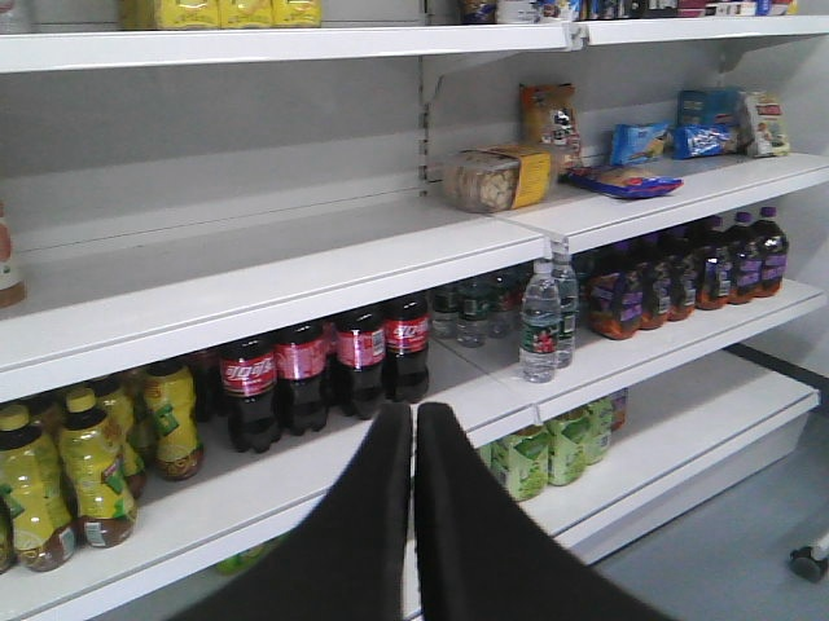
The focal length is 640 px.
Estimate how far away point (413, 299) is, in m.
1.021
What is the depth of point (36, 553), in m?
0.742
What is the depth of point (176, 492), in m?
0.884
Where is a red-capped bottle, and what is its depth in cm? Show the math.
Location: (246, 359)
Opposite edges: (224, 397), (274, 392)
Size in the image = √((274 − 224)² + (397 − 392)²) = 50 px
True size ≈ 7.0 cm
Distance from the camera = focal length × true size / size in the image = 640 × 7.0 / 50 = 89.6 cm
